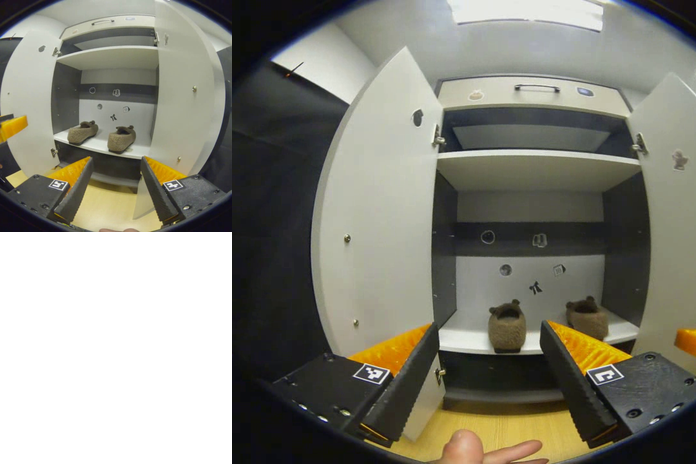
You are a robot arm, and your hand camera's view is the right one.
[request] please estimate depth for the point at x=390, y=312
[reply] It's 24.4 cm away.
[request] In this picture, how far from the camera is the handle @ x=535, y=87?
[reply] I'd estimate 38.0 cm.
[request] Tell me which of the point at x=653, y=332 and the back panel @ x=530, y=280 is more distant from the lens.
[reply] I think the back panel @ x=530, y=280.
[request] need distance the handle @ x=535, y=87 to the back panel @ x=530, y=280
[reply] The distance is about 64.3 cm.
[request] Looking at this photo, what's the depth of the point at x=574, y=159?
[reply] That's 36.6 cm.
[request] how far away is the point at x=459, y=124 from the camera in this shot
[reply] The point at x=459, y=124 sits about 50.7 cm away.
[request] how far away is the point at x=390, y=312 from the point at x=459, y=124
[reply] Around 53.5 cm.
